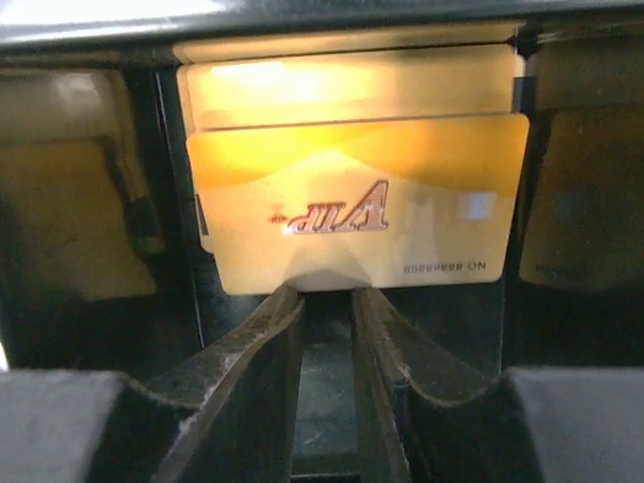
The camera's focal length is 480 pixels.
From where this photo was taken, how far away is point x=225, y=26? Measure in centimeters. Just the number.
6.3

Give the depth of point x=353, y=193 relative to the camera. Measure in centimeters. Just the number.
12.6

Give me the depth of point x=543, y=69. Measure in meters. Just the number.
0.113

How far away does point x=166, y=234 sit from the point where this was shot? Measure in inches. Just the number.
5.5

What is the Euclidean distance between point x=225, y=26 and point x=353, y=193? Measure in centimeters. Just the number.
6.8

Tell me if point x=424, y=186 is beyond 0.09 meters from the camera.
Yes

